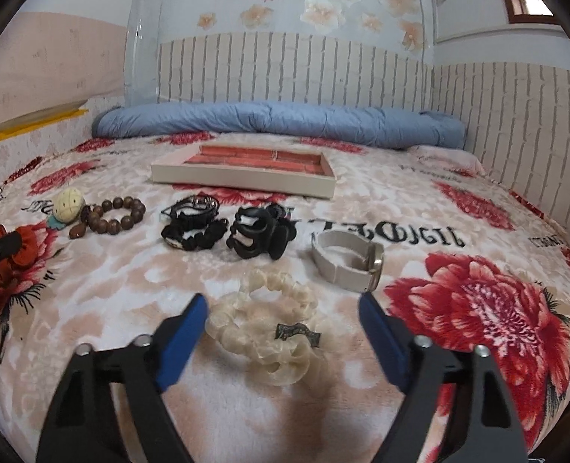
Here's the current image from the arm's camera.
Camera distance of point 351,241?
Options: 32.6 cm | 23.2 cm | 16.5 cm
23.2 cm
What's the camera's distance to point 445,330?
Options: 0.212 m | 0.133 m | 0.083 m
0.133 m
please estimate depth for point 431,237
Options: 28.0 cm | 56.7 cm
28.0 cm
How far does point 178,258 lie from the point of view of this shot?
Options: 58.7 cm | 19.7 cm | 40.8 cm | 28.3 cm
19.7 cm
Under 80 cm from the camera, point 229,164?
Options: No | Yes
Yes
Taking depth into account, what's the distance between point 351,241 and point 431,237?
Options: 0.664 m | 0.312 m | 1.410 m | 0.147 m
0.147 m
